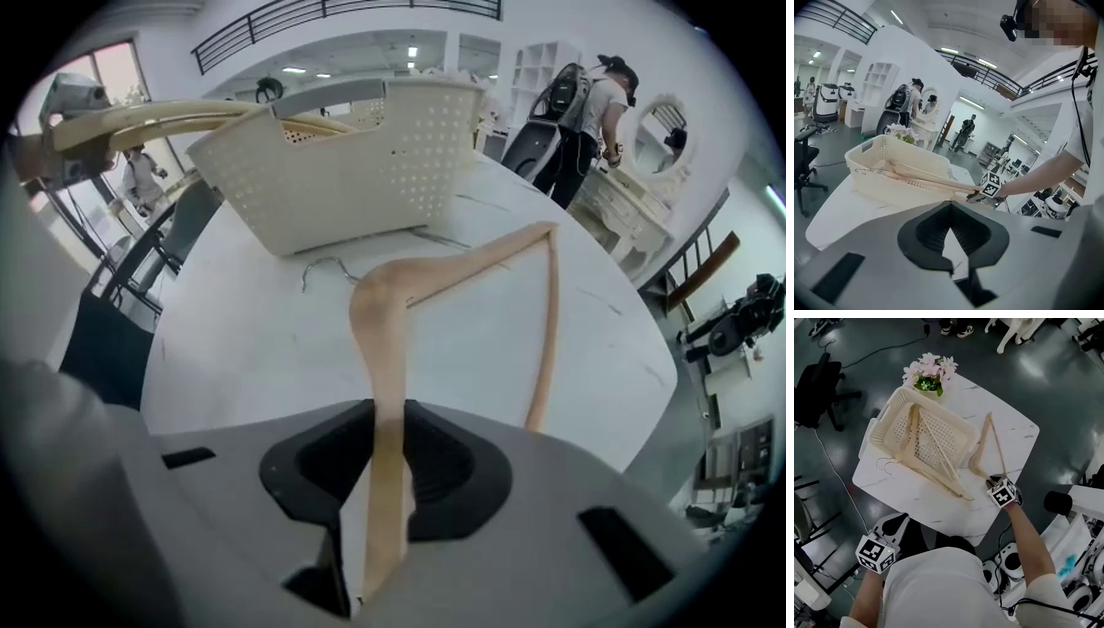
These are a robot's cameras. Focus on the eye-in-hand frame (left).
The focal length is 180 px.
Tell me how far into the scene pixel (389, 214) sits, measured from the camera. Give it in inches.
About 7.0 in
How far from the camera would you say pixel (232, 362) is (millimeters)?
About 139 mm
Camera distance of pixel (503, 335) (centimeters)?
About 13.7 cm
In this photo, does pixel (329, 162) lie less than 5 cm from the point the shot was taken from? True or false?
False
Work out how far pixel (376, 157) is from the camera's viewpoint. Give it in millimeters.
About 121 mm
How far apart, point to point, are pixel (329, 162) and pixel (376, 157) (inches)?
About 1.4 in
